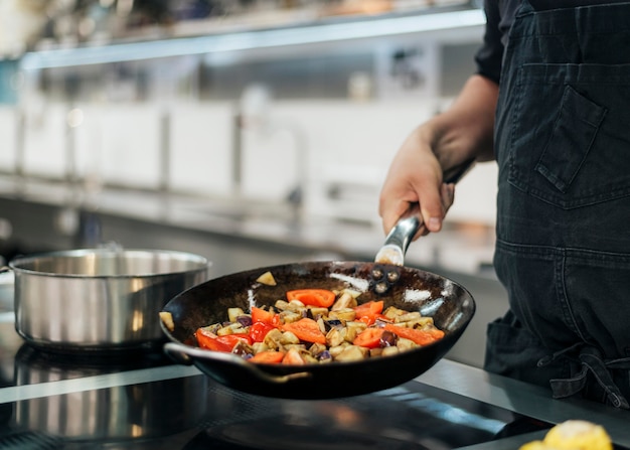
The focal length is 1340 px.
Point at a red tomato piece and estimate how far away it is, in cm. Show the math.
Location: (417, 334)
Edges: (384, 328), (442, 337)
Span in pixels = sqrt((442 - 384)^2 + (337 - 328)^2) = 59 px
True span: about 5.8 cm
Depth = focal length * true span / span in pixels = 1340 * 5.8 / 59 = 131.7 cm
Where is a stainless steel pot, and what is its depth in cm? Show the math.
Location: (100, 295)
Edges: (15, 309), (206, 277)
Span in pixels = sqrt((206 - 15)^2 + (309 - 277)^2) = 194 px
True span: about 22.0 cm
Depth = focal length * true span / span in pixels = 1340 * 22.0 / 194 = 152.0 cm
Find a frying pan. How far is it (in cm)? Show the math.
Location: (324, 277)
Edges: (164, 346), (472, 301)
Span in pixels = sqrt((472 - 164)^2 + (346 - 301)^2) = 311 px
True span: about 32.5 cm
Depth = focal length * true span / span in pixels = 1340 * 32.5 / 311 = 140.0 cm
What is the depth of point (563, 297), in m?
1.503
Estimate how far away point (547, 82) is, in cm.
153.1
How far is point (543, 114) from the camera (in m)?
1.534
